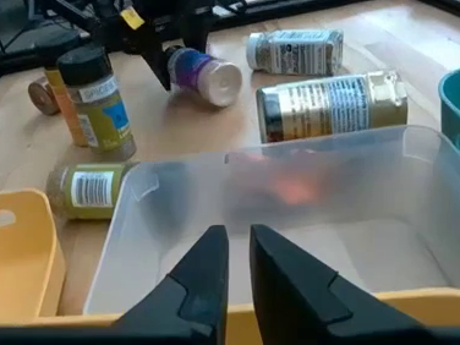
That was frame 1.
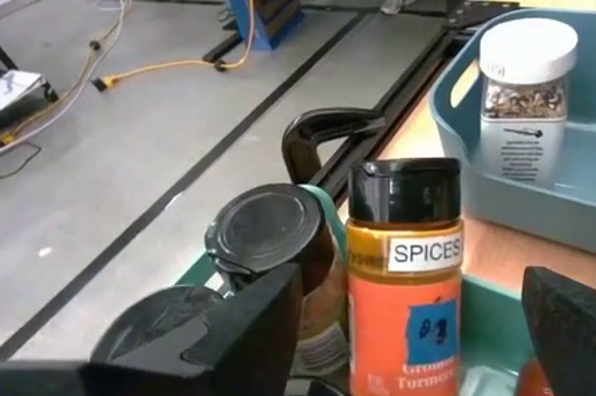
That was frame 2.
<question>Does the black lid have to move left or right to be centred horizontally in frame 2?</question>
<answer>left</answer>
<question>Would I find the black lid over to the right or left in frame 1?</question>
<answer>left</answer>
